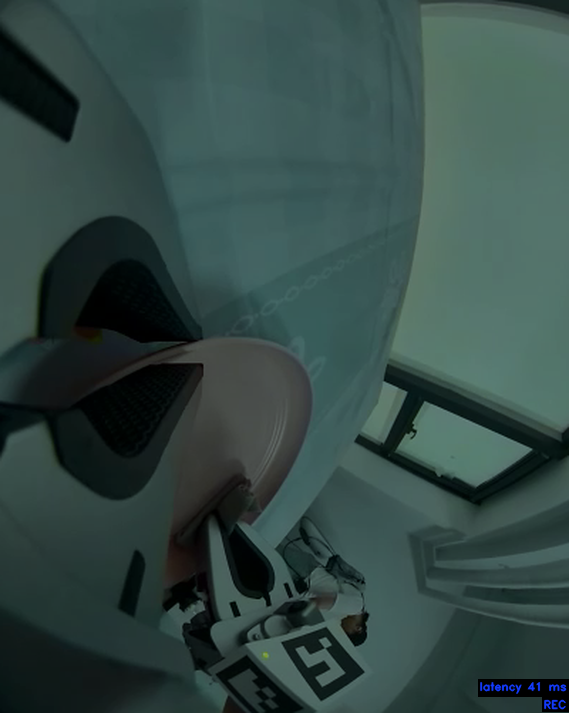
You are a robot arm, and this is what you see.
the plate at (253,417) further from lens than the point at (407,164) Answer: No.
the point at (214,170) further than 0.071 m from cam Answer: Yes.
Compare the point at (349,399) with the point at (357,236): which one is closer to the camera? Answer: The point at (357,236) is the nearer one.
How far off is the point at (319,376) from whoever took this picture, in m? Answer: Its depth is about 0.29 m.
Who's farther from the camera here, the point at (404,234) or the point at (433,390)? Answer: The point at (433,390) sits farther back.
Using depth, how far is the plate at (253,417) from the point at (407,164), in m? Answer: roughly 0.47 m
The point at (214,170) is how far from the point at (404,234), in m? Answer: It's about 0.43 m.
